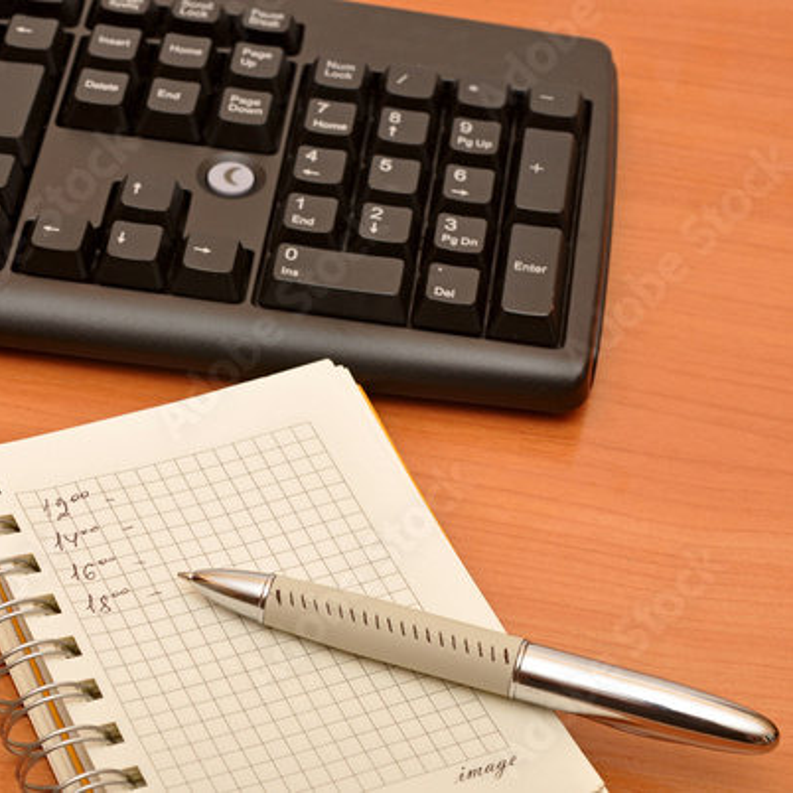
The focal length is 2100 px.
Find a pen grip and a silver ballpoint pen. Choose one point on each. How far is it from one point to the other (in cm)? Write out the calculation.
Pen grip: at (393, 634), depth: about 46.7 cm
Silver ballpoint pen: at (488, 659), depth: about 46.3 cm
Difference in the image plane: about 2.1 cm
Depth difference = 46.7 - 46.3 = 0.4 cm
Total distance = sqrt(difference in the image plane^2 + depth difference^2) = sqrt(2.1^2 + 0.4^2) = 2.1 cm
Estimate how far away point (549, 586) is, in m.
0.49
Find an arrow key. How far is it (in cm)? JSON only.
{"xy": [214, 269], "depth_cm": 52.3}
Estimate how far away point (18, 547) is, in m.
0.48
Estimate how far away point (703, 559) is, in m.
0.50
